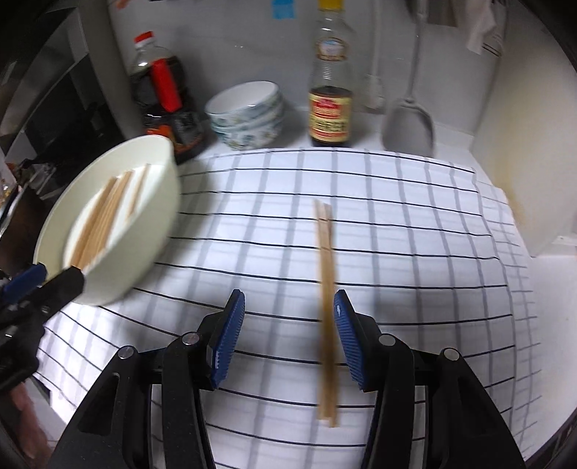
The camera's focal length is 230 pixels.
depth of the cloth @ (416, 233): 23.8 cm.
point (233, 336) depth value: 8.9 cm.
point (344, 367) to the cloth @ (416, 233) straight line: 17.2 cm.
